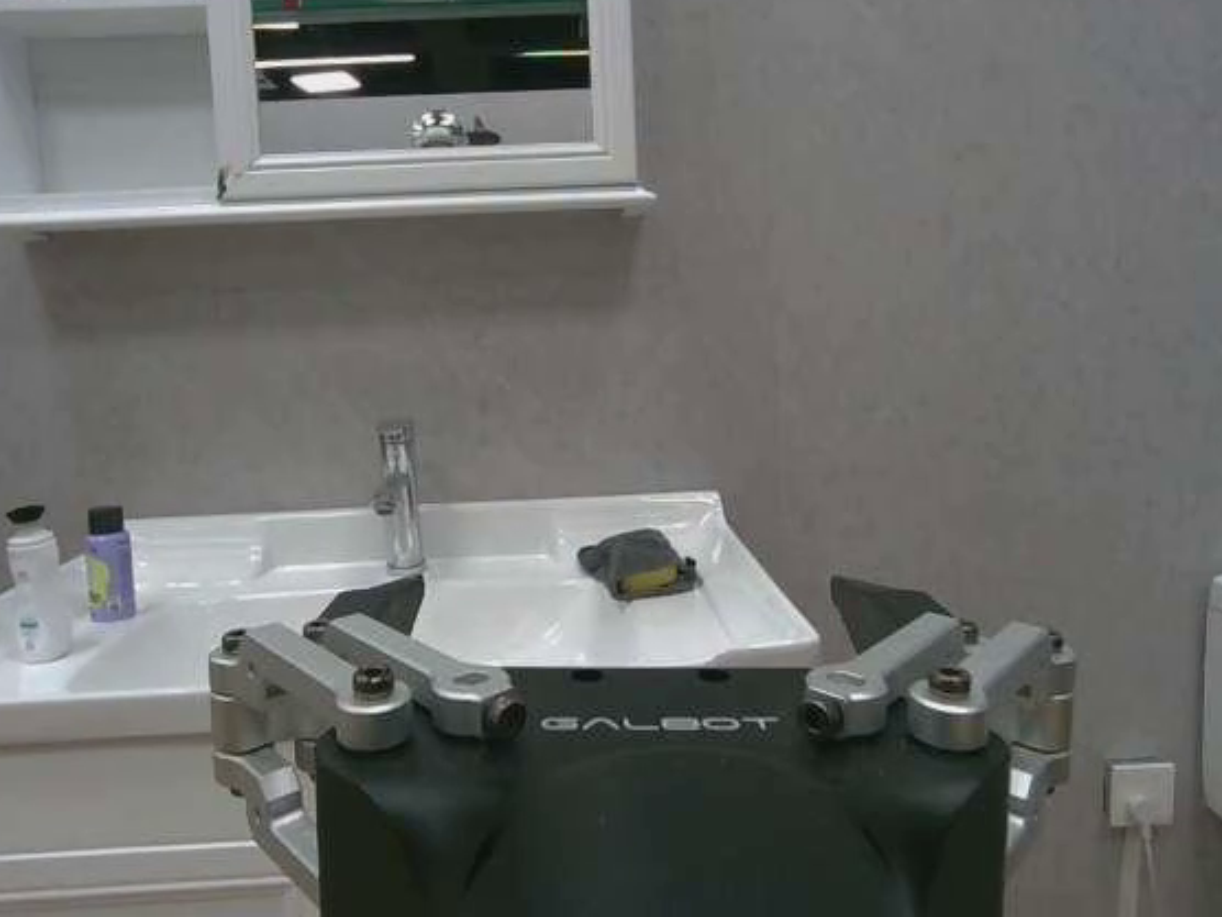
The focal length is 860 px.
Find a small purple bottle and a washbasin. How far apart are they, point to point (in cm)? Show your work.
Small purple bottle: pixel (106, 548), depth ≈ 85.8 cm
Washbasin: pixel (513, 599), depth ≈ 93.9 cm
Gap in the image plane ≈ 40.8 cm
Depth gap = 93.9 - 85.8 = 8.1 cm
Total distance = √(gap in the image plane² + depth gap²) = √(40.8² + 8.1²) = 41.6 cm
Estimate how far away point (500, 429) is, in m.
1.045
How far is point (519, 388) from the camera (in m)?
1.041
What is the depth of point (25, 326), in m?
1.014
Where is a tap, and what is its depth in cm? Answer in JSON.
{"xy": [394, 500], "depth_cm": 96.4}
